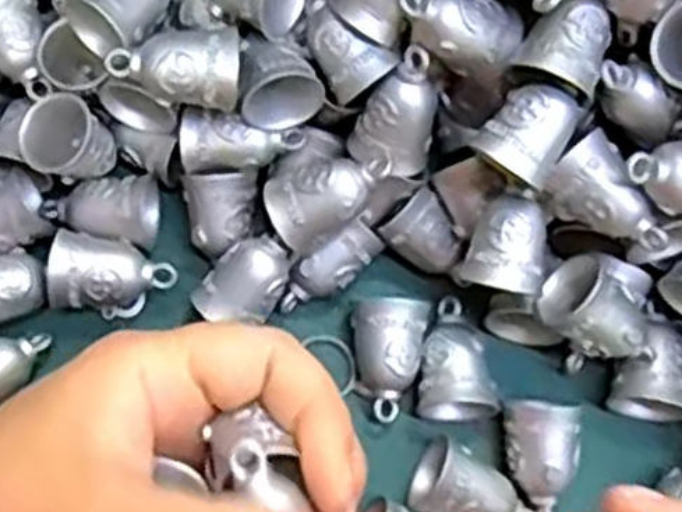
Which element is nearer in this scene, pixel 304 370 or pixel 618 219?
pixel 304 370

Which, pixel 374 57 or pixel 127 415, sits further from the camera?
pixel 374 57

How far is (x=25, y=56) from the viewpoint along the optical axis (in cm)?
31.0

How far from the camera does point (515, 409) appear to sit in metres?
0.318

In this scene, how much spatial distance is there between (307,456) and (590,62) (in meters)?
0.134

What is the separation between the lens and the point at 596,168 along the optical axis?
29.2 cm

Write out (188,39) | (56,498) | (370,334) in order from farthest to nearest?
(370,334) > (188,39) > (56,498)

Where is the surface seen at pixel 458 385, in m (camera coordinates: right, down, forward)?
(0.035, 0.039, 0.312)

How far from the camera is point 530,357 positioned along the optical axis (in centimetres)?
33.8

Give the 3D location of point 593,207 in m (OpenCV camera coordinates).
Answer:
(0.072, -0.014, 0.295)

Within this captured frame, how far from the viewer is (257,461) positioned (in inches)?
9.00

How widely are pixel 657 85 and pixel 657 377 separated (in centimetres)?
8.9

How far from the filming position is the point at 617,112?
0.294 metres

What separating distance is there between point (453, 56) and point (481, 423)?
0.388ft

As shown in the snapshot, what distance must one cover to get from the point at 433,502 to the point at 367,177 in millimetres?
98

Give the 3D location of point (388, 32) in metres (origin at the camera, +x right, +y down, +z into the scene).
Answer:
(0.014, -0.065, 0.295)

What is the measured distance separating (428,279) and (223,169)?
7.8 cm

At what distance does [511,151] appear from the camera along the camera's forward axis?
0.936ft

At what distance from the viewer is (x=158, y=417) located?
9.44 inches

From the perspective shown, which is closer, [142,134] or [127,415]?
[127,415]

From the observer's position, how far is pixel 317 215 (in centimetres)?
29.9

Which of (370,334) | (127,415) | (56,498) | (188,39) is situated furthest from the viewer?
(370,334)

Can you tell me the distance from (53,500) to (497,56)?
17.2 centimetres
